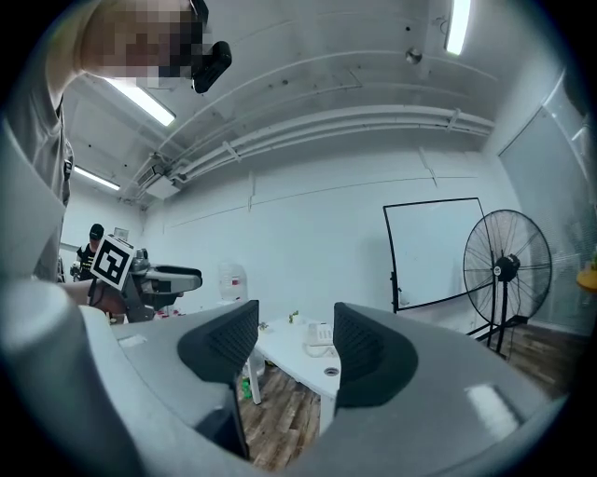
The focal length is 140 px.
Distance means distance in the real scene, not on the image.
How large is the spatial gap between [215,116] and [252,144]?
113.1 cm

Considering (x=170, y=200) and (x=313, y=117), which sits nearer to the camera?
(x=313, y=117)

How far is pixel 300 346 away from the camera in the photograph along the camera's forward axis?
0.713m

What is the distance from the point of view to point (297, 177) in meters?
1.794

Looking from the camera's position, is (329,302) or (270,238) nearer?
(329,302)

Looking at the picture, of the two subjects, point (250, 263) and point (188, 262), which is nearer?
point (250, 263)

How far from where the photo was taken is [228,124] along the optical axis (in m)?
1.605

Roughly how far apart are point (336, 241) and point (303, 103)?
219.4 centimetres

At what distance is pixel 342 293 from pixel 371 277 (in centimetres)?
33.6

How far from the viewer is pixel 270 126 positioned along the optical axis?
4.374ft

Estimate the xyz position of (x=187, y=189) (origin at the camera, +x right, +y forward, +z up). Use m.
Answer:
(-2.409, 2.630, 1.023)

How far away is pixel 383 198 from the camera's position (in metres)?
1.395

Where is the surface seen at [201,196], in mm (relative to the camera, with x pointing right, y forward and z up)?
(-1825, 2378, 755)

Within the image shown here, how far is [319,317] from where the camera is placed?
4.399ft

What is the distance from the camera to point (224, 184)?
2216 mm

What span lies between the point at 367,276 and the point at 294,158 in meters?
1.789

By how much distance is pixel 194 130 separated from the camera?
1845 mm

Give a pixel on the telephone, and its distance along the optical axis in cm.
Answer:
(321, 334), 76.7 cm
